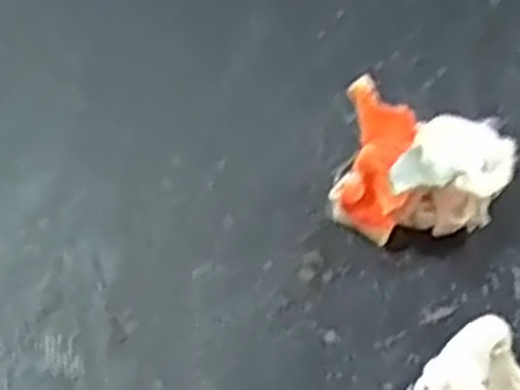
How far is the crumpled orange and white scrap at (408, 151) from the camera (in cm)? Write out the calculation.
Opposite edges: (346, 92), (516, 155)
Actual size ≈ 6.5 cm
Size in the image = √((516 - 346)² + (155 - 92)²) = 181 px
Focal length ≈ 940 px
Depth = focal length × actual size / size in the image = 940 × 6.5 / 181 = 33.8 cm
